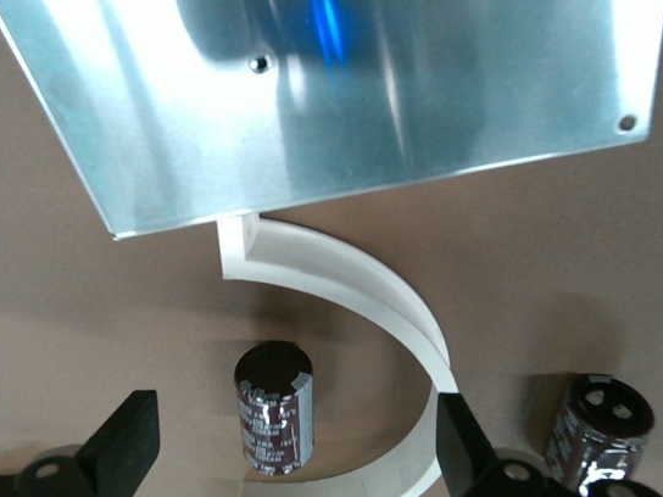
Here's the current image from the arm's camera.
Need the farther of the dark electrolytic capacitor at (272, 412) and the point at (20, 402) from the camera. point at (20, 402)
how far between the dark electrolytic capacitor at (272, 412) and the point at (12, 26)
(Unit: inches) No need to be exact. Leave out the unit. 5
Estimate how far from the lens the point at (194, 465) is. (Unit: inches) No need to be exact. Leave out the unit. 10
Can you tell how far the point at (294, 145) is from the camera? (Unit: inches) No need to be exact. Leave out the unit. 4
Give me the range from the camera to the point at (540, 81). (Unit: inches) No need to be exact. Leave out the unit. 4
